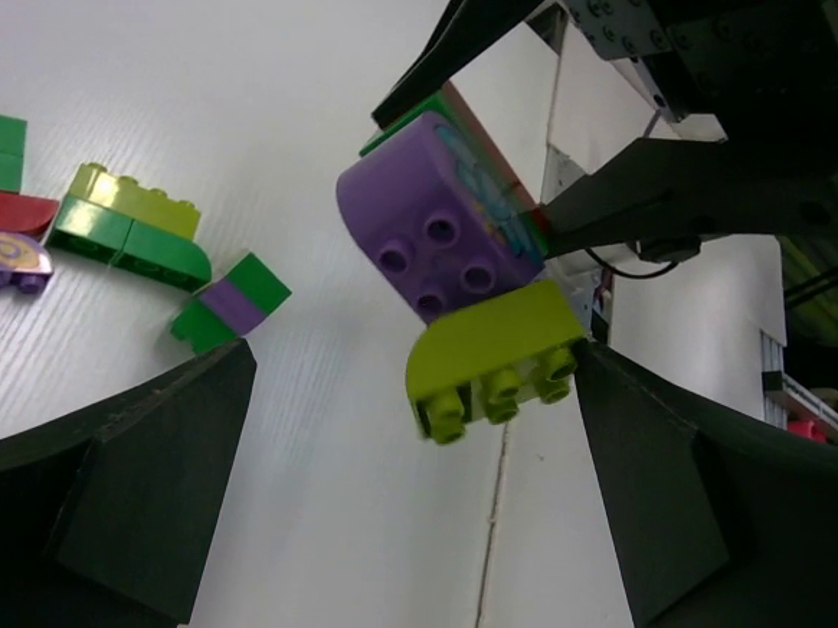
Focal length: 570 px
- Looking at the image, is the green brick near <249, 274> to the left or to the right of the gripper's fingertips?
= left
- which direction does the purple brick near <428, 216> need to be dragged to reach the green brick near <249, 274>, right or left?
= left
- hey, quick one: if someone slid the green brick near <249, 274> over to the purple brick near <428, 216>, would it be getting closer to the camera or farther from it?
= closer
